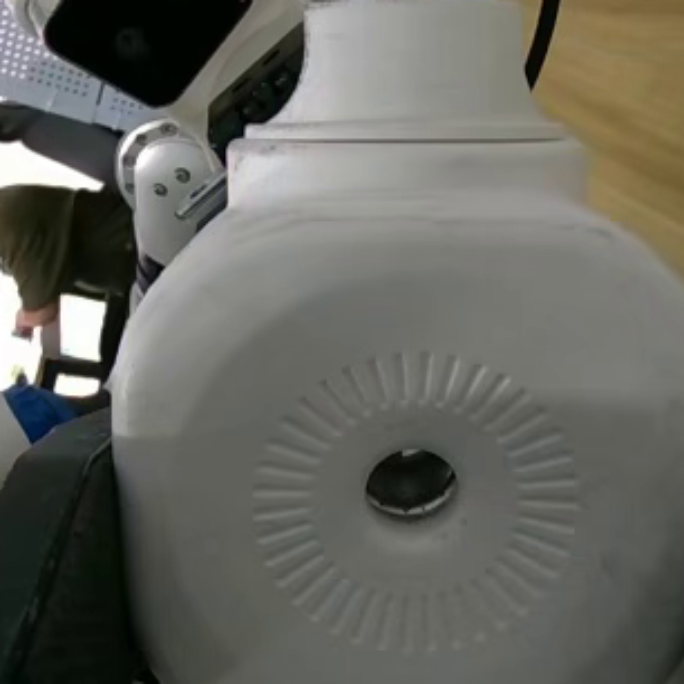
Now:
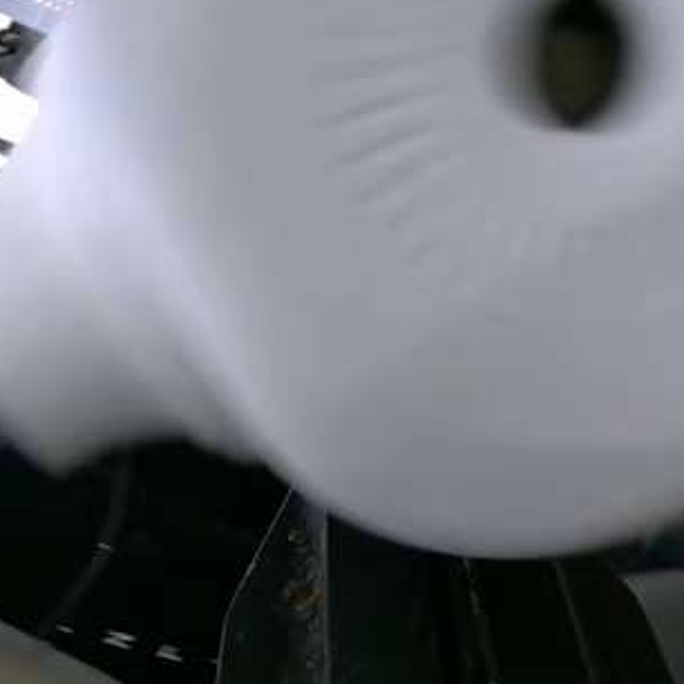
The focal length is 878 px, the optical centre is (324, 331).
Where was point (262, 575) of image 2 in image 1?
on the gripper
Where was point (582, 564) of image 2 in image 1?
on the gripper
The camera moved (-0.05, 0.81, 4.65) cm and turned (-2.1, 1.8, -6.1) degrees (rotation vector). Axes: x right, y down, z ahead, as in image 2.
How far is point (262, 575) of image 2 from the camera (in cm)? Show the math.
In image 1: it moves with the camera, so can't triangulate
Depth ~ 6.9 cm
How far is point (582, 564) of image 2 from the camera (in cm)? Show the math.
In image 1: it moves with the camera, so can't triangulate
Depth ~ 6.9 cm
